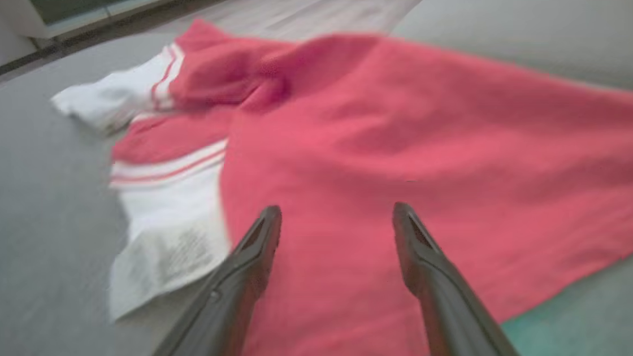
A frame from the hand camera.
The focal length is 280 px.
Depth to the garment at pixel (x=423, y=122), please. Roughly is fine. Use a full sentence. The z-distance from the camera to the garment at pixel (x=423, y=122) is 14 centimetres.
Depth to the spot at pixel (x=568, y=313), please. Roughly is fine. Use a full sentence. The z-distance from the camera to the spot at pixel (x=568, y=313) is 9 centimetres.
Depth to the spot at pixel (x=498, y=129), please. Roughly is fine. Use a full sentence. The z-distance from the camera to the spot at pixel (x=498, y=129) is 14 centimetres.
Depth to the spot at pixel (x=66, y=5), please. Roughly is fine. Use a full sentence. The z-distance from the camera to the spot at pixel (x=66, y=5) is 157 centimetres.
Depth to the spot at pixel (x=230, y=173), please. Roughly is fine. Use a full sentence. The z-distance from the camera to the spot at pixel (x=230, y=173) is 14 centimetres.
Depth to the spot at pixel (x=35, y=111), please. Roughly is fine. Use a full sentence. The z-distance from the camera to the spot at pixel (x=35, y=111) is 28 centimetres.
